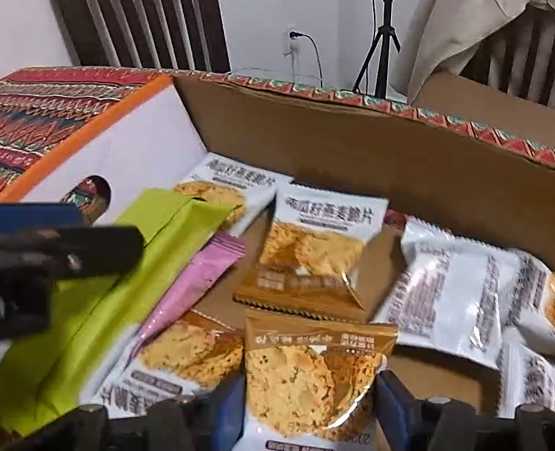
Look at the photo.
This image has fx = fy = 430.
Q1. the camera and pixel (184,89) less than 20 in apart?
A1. Yep

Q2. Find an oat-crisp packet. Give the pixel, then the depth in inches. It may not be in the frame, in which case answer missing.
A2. (310,382), 5.0 in

